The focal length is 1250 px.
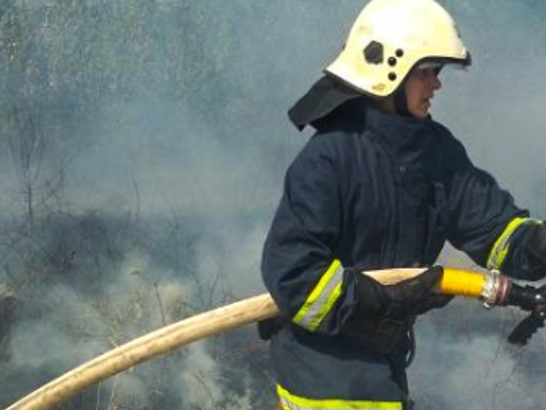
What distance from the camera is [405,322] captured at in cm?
325

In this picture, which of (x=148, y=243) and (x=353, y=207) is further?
(x=148, y=243)

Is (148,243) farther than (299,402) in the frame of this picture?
Yes

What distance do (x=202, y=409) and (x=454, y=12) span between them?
14.2 meters

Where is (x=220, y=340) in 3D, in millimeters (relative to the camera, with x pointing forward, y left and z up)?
(6815, 267, -721)

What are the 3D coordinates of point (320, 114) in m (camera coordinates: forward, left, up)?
(3.31, -0.13, 0.23)

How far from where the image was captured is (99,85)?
13793 millimetres

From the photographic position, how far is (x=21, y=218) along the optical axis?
9.76 m

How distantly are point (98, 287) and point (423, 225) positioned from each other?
14.1 ft

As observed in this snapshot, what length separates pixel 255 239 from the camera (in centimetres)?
907

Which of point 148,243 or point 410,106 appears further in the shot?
point 148,243

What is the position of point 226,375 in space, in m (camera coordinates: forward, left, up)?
(6.21, 0.21, -0.82)

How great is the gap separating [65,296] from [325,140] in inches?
162

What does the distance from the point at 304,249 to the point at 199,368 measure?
3196 mm

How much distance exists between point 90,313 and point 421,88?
152 inches

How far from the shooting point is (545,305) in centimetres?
323

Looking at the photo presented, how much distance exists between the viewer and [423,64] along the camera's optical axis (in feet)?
10.9

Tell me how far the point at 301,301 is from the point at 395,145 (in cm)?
51

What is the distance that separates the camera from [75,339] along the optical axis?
6.54 meters

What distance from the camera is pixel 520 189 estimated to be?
39.5 feet

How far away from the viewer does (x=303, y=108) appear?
11.0 feet
